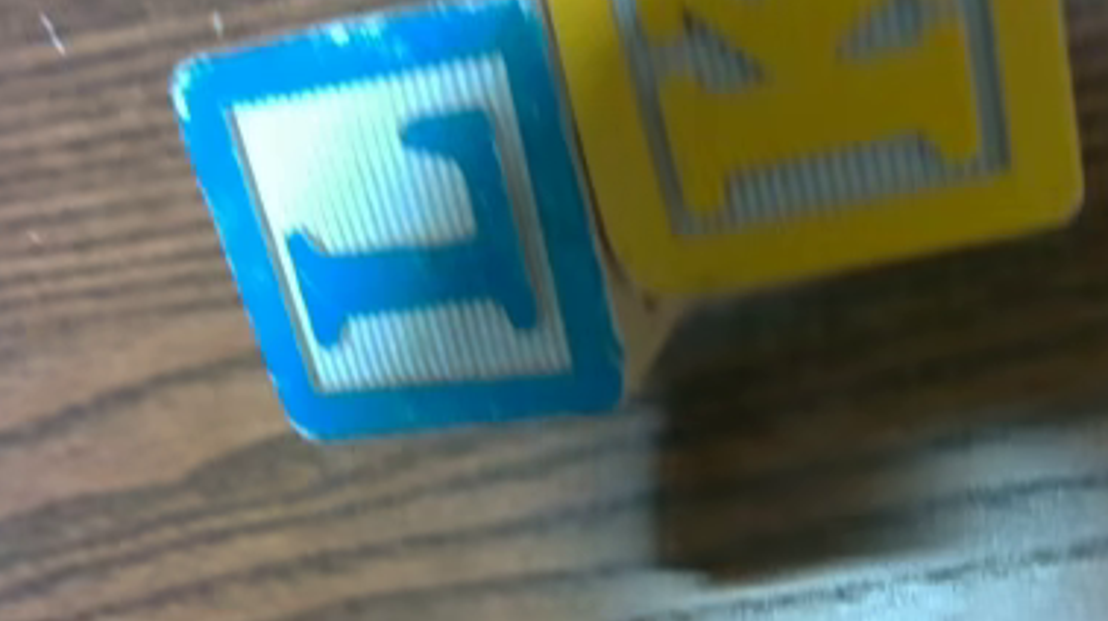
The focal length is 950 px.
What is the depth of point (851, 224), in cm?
6.1
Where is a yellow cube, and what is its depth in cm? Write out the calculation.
Location: (804, 4)
Edges: (570, 84), (1059, 21)
Size in pixels = √((1059 − 570)² + (84 − 21)²) = 493 px
Real size ≈ 2.9 cm
Depth = focal length × real size / size in pixels = 950 × 2.9 / 493 = 5.6 cm
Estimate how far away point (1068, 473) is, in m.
0.096
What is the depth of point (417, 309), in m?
0.070
